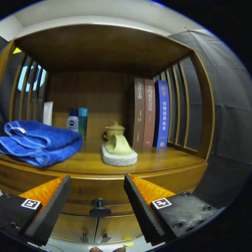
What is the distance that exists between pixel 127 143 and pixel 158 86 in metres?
0.267

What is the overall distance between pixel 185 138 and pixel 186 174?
0.164 meters

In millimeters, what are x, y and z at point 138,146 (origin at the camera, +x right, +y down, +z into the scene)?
(45, 77, 378)

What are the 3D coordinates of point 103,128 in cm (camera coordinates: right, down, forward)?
(-10.2, 1.4, 51.4)

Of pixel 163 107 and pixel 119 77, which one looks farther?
pixel 119 77

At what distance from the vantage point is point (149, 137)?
385 mm

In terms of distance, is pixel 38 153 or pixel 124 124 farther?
pixel 124 124

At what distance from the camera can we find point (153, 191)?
0.307 feet

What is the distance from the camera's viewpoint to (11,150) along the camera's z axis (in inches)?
5.07

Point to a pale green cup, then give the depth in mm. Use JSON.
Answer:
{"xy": [118, 145], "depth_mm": 225}

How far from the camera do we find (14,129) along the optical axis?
167 millimetres

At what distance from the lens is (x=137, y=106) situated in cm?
37.1

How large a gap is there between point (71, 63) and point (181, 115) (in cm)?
48.4

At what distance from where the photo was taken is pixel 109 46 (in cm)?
28.0

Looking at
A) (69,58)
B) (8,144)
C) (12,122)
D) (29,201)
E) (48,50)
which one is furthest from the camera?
(69,58)

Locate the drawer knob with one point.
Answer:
(99,207)

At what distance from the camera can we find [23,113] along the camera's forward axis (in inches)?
10.34

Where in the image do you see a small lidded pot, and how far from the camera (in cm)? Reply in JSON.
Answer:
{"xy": [114, 130], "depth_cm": 42.7}

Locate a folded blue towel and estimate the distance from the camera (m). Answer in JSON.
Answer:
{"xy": [38, 141], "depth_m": 0.173}

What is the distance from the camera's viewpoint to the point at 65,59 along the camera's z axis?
0.325 meters

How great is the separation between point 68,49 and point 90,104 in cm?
29.8
